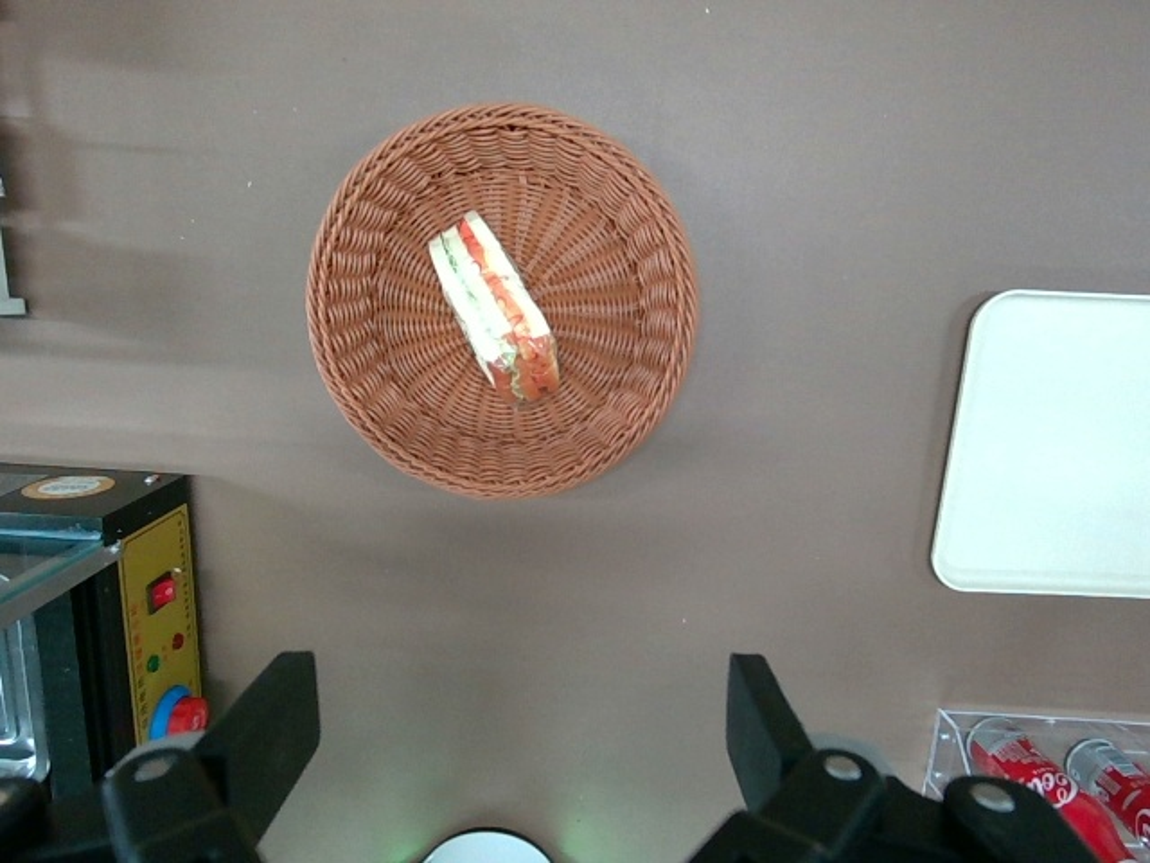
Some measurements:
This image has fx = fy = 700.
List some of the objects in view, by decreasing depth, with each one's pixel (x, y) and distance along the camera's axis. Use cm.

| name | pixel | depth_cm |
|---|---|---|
| clear plastic container | [1053, 736] | 65.8 |
| red soda can | [996, 747] | 63.3 |
| white tray | [1046, 486] | 60.5 |
| brown wicker basket | [599, 245] | 55.5 |
| wrapped sandwich | [513, 344] | 45.5 |

